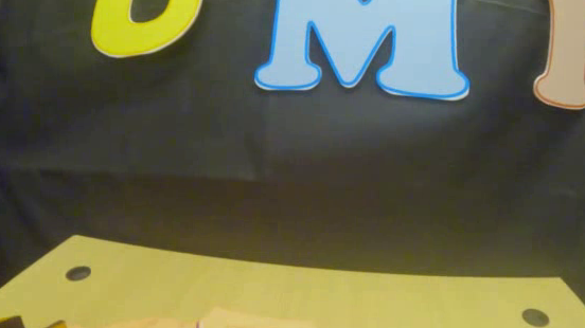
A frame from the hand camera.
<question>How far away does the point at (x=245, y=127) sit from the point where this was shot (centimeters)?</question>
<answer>57.5 centimeters</answer>
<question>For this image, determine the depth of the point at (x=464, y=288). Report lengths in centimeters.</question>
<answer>49.0 centimeters</answer>
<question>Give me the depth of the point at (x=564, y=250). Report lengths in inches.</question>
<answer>19.7 inches</answer>
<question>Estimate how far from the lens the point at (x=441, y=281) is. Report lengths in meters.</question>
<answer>0.516 meters</answer>
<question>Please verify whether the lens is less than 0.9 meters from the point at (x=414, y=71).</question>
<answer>yes</answer>
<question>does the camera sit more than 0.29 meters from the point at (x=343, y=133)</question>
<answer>yes</answer>
